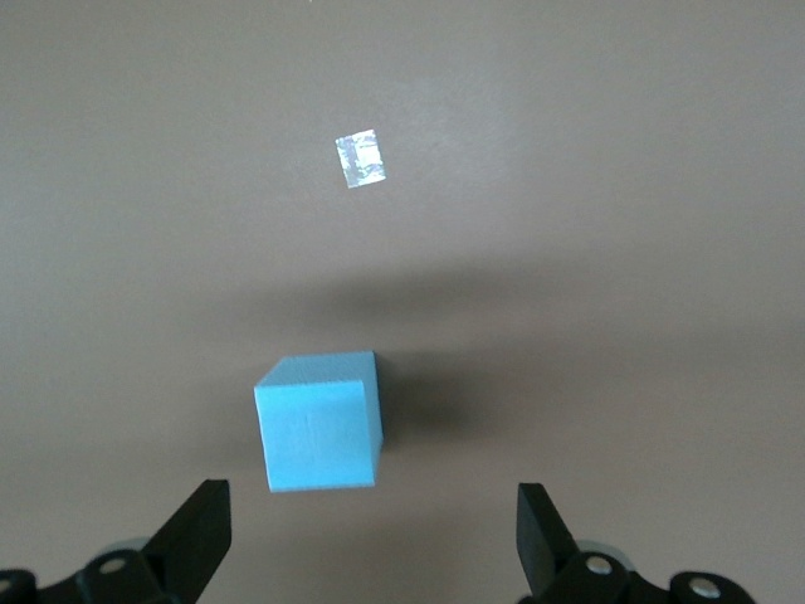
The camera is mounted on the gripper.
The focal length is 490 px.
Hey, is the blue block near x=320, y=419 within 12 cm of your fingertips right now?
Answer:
yes
